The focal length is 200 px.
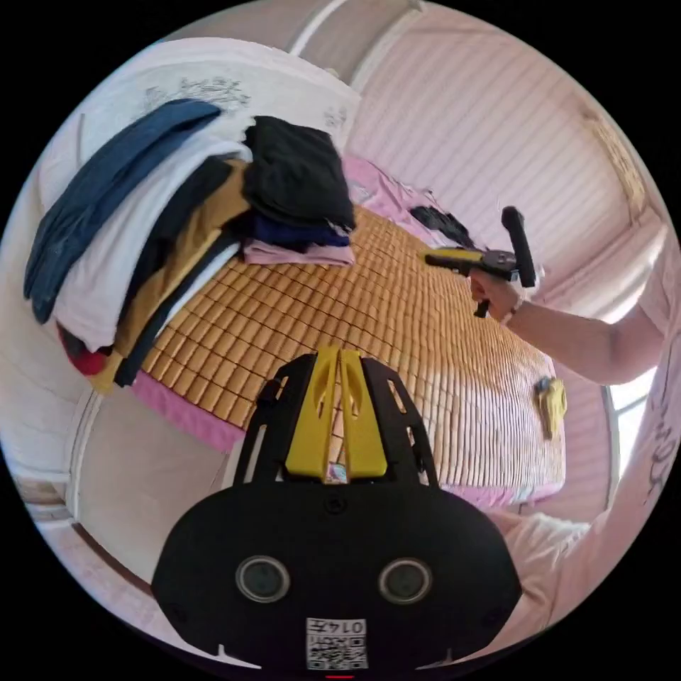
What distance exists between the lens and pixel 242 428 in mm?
233

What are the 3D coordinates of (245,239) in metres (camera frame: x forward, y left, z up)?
(0.348, 0.200, 0.222)

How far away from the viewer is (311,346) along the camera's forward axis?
0.328 metres

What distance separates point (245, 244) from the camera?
34.5cm

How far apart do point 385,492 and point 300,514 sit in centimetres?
2.5

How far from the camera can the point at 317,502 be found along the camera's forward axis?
4.6cm

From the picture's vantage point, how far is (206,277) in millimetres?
288

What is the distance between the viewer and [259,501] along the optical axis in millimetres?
45

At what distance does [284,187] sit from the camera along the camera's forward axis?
0.274 meters

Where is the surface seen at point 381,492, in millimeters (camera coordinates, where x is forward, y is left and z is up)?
(49, -11, -42)

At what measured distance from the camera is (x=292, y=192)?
289 mm

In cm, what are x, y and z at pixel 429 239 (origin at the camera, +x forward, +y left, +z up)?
(77.7, -39.1, 48.7)

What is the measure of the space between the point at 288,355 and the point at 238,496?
10.46 inches

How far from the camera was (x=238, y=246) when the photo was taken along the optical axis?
13.37 inches

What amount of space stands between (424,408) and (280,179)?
1.636ft
